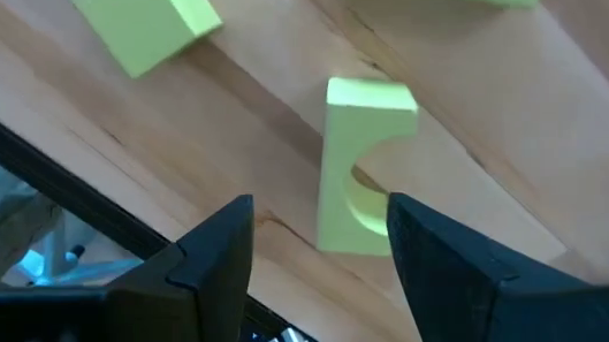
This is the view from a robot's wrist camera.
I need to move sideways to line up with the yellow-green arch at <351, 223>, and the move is 1.4 cm to the right.
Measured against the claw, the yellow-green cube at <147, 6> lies left.
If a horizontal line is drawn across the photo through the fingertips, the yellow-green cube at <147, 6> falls above it.
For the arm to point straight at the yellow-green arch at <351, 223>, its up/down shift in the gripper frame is 2.2 cm down.
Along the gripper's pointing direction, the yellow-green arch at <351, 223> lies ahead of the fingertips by 2.7 cm.
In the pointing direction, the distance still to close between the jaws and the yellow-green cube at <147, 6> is 2.7 cm.
